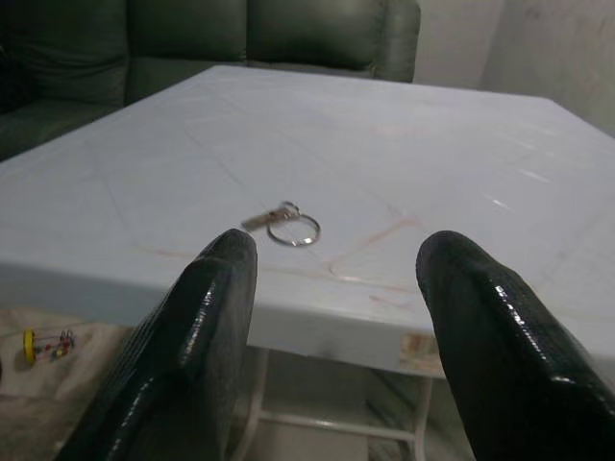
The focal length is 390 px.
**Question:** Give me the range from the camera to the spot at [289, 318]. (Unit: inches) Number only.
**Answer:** 8.9

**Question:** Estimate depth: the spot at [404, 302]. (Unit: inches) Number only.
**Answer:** 9.1

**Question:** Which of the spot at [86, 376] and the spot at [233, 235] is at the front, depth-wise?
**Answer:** spot at [233, 235]

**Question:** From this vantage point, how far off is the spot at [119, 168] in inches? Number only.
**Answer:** 13.8

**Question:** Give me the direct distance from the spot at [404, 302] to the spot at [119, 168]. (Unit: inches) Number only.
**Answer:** 10.8

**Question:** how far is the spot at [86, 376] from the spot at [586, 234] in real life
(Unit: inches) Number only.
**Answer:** 42.4

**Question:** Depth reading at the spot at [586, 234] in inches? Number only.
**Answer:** 12.7

